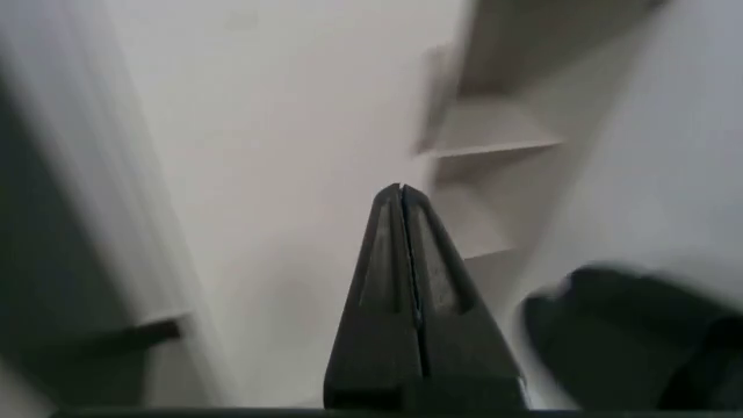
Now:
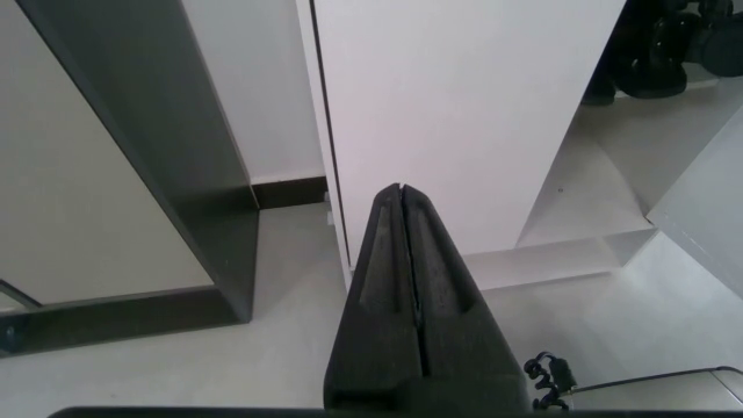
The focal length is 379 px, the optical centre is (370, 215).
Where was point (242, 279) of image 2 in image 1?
out of view
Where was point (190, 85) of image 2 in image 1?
out of view
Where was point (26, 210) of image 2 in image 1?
out of view
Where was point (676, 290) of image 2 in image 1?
out of view
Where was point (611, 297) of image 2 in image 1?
out of view
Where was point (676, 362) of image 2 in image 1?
out of view
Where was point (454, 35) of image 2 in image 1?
out of view
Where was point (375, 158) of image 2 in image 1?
out of view
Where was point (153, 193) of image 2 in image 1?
out of view
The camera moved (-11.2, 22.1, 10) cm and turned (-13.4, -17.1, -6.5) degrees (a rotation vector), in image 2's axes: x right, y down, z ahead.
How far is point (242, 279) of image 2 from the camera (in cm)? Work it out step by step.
Match in image 1: out of view, so can't triangulate
Estimated depth ≈ 43.8 cm
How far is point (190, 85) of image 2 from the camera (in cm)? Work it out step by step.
Match in image 1: out of view, so can't triangulate
Estimated depth ≈ 35.1 cm
